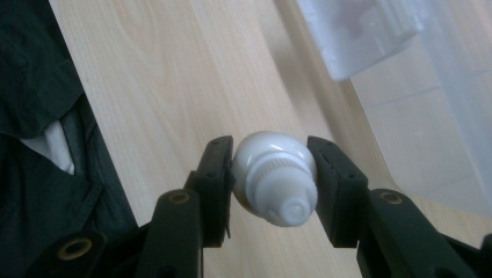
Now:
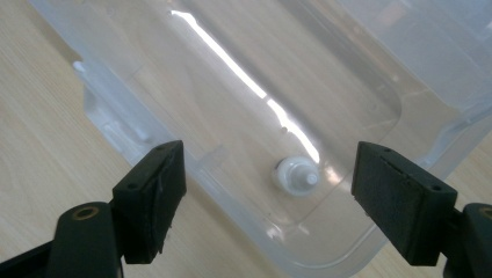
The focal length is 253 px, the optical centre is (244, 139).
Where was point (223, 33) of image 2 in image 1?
out of view
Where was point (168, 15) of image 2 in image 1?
out of view
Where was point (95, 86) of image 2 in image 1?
out of view
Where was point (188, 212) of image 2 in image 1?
hidden
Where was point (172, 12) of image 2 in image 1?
out of view
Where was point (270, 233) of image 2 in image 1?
hidden
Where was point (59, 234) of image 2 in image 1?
on the gripper
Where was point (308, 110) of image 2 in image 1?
[472, 92]
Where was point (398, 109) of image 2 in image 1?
out of view
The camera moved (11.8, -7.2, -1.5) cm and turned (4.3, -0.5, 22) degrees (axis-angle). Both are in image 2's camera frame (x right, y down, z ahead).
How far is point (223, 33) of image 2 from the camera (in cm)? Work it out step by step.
Same point in image 1: out of view, so can't triangulate
Depth by eye ~ 25.0 cm
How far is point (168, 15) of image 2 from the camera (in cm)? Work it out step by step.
Same point in image 1: out of view, so can't triangulate
Depth by eye ~ 25.1 cm
